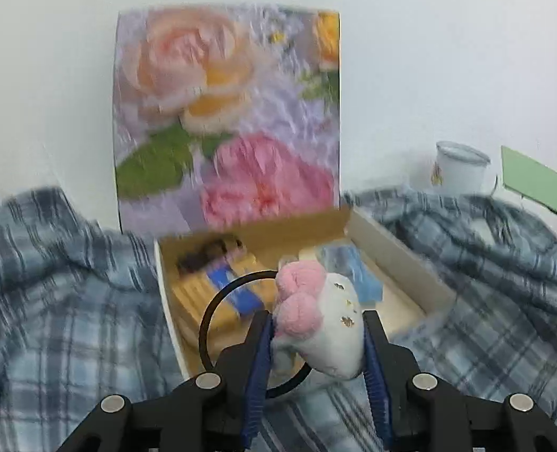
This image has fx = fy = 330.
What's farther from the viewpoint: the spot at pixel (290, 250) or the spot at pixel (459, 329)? The spot at pixel (290, 250)
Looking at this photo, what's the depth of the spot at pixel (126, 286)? 303 mm
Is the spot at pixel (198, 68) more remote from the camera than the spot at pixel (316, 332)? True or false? True
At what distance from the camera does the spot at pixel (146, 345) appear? 250 mm
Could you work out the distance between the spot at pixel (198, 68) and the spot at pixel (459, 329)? 418 mm
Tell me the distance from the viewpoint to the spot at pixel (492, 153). 676 mm
